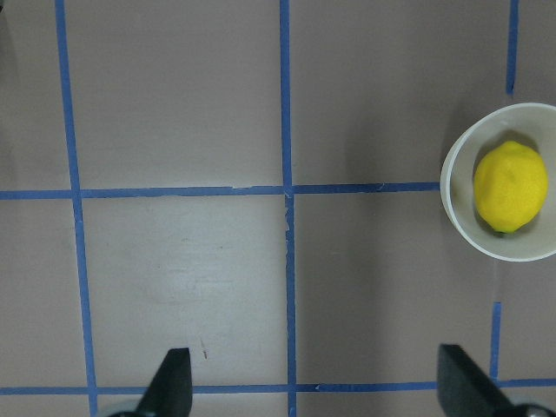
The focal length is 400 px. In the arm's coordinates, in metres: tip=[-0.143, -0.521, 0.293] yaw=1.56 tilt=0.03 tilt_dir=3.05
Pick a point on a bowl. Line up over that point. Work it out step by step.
Bowl: pixel (527, 123)
Where the gripper would land: (292, 237)
Gap right in the image ≈ 0.244 m
Gap up in the image ≈ 0.119 m
Image right, in the arm's axes = (cos(yaw), sin(yaw)) = (cos(1.56), sin(1.56)) = (0.011, 1.000)
Image up, in the arm's axes = (-sin(yaw), cos(yaw)) = (-1.000, 0.011)
Move = gap right · image right + gap up · image up = 0.244 · (0.011, 1.000) + 0.119 · (-1.000, 0.011) = (-0.116, 0.245) m
Target = tip + move = (-0.143, -0.521) + (-0.116, 0.245) = (-0.259, -0.276) m
Length of the move = √((-0.116)² + 0.245²) = 0.271 m
Lined up before moving (within 0.02 m)? 0.271 ≥ 0.02, so no
